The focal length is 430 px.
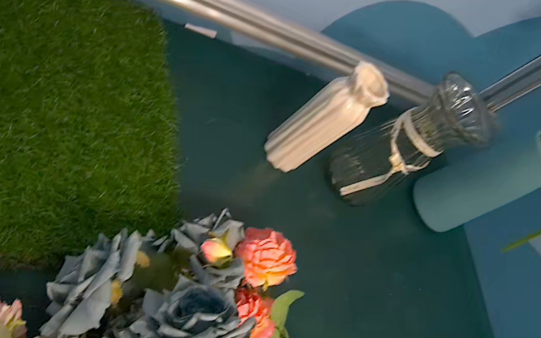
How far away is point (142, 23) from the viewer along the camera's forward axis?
0.53m

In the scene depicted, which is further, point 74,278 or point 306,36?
point 306,36

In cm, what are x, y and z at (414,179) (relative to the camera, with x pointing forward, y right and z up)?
(78.0, 25.5, -2.0)

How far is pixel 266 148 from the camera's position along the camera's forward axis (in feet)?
1.95

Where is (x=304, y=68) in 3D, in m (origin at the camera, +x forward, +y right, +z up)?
(0.699, 0.052, 0.150)

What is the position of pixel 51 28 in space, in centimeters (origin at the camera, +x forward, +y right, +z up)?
(45.6, -23.8, 14.1)

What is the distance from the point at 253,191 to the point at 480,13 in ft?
1.46

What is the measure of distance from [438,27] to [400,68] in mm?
95

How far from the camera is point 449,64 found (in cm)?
78.4

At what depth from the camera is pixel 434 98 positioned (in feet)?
1.75

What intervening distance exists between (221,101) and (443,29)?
0.38m

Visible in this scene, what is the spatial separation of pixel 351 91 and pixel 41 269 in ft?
1.17

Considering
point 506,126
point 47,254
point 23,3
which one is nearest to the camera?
point 47,254

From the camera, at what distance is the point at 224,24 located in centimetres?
55.7

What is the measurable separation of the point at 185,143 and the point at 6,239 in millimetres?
217

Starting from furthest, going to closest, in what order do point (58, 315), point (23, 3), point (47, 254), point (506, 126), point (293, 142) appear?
point (506, 126), point (293, 142), point (23, 3), point (47, 254), point (58, 315)

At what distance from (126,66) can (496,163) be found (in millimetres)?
541

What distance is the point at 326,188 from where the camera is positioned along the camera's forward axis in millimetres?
639

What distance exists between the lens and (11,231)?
0.37 m

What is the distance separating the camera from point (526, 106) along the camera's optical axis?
32.21 inches

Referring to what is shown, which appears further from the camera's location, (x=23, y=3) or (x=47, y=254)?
(x=23, y=3)

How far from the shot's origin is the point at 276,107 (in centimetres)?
63.8

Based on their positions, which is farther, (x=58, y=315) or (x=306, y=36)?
(x=306, y=36)
